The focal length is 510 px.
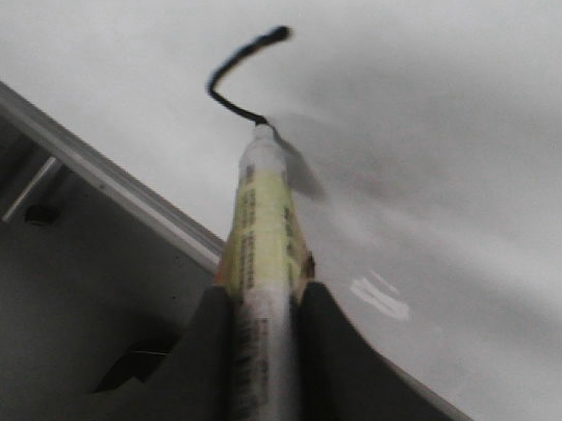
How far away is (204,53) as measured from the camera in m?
0.172

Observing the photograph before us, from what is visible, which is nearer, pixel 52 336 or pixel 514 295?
pixel 514 295

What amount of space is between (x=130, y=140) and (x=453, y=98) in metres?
0.142

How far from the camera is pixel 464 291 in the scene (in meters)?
0.163

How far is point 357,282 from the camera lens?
0.188 metres

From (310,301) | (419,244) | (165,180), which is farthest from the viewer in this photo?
(165,180)

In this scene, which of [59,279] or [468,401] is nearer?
[468,401]

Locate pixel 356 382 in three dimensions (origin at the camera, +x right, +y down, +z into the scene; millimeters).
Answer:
(11, 25, 78)

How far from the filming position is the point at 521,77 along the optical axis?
0.121 meters

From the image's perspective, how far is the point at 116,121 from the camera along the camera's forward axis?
22.0 cm

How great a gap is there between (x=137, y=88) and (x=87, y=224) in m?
1.069

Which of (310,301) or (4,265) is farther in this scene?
(4,265)

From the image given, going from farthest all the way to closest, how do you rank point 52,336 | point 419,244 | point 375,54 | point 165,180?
1. point 52,336
2. point 165,180
3. point 419,244
4. point 375,54

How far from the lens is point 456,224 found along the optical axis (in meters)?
0.152

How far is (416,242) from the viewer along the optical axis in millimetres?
164

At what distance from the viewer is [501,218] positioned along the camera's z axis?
0.470 ft

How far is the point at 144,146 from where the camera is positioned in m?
0.217

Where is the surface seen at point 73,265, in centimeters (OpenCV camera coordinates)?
(-47.8, 12.7, 117.4)

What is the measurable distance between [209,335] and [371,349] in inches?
1.11

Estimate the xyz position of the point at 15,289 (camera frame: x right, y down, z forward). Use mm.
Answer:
(-616, 183, 1184)

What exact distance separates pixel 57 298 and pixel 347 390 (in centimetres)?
121.7

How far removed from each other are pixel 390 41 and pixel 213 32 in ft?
0.202

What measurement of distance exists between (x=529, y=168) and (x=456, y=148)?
0.018m
